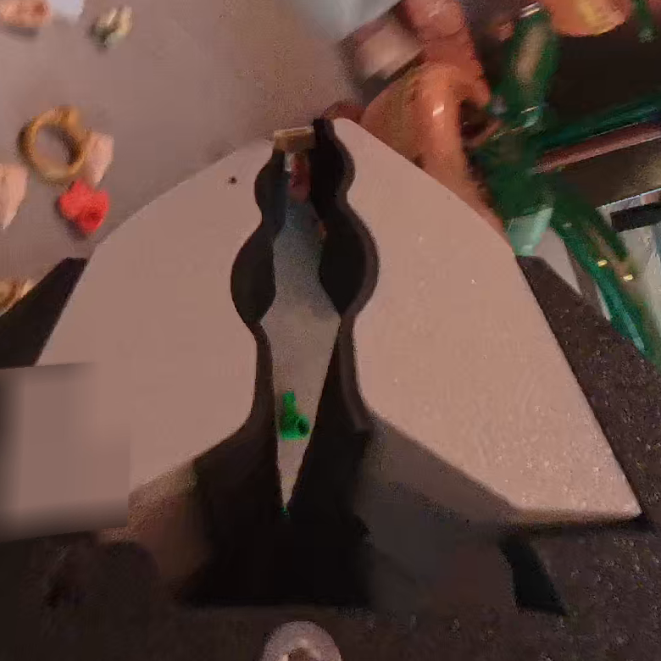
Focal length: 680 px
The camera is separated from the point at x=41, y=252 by 17.5 cm.
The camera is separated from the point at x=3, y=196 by 16.3 cm.
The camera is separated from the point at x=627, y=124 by 21.7 cm.
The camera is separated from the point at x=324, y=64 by 30.4 cm.
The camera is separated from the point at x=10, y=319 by 8.4 cm.
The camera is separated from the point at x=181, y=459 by 7.1 cm.
